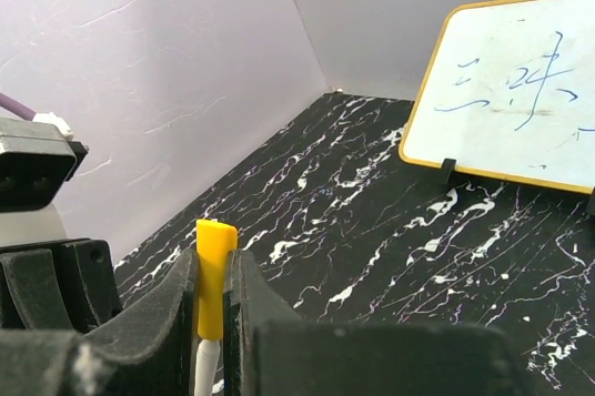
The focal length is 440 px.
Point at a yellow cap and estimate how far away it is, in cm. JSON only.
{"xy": [215, 237], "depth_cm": 14.4}
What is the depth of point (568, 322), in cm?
34.7
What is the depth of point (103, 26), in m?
0.659
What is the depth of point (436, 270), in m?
0.441
